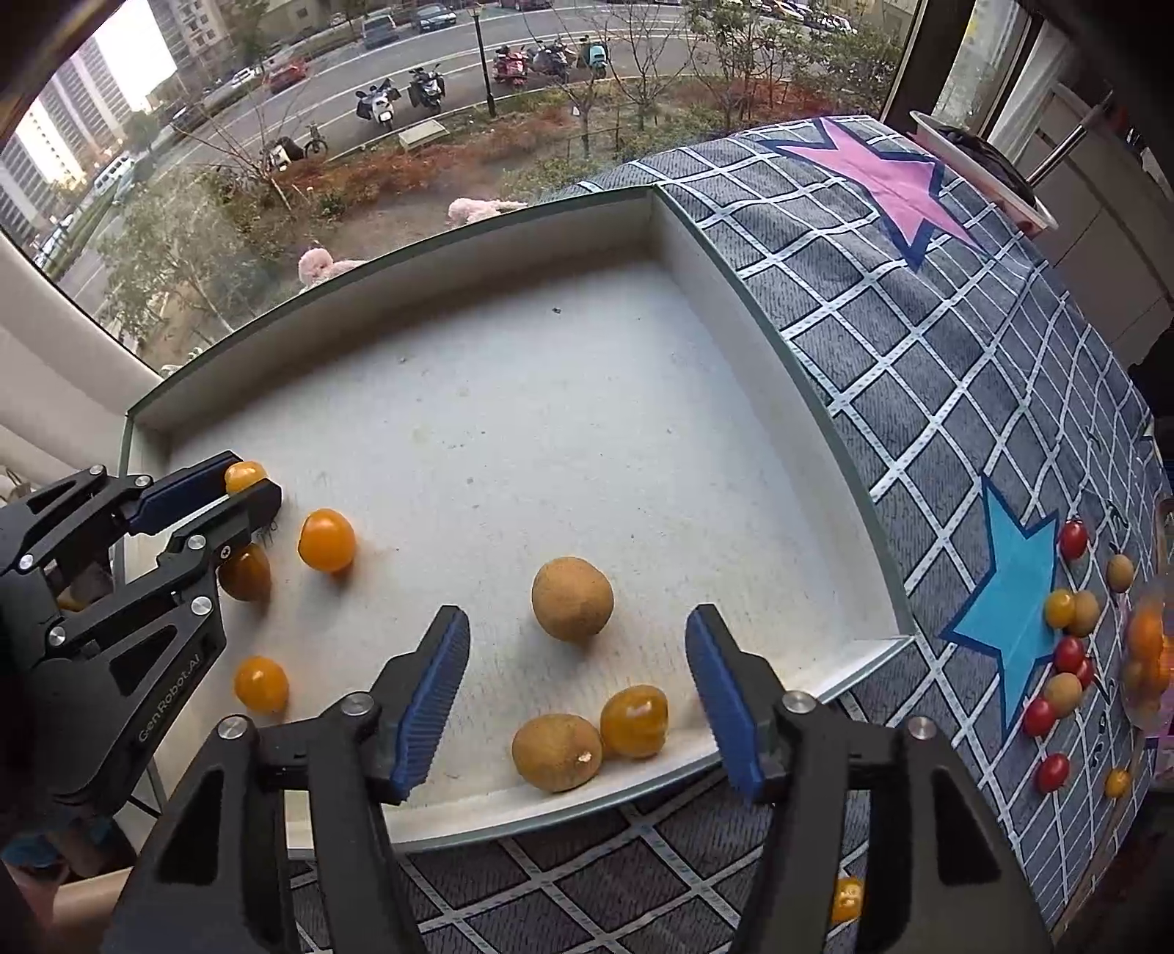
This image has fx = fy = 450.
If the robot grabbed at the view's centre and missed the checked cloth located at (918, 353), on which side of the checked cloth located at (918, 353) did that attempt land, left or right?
Left.

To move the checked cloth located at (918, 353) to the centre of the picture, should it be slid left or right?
Left.

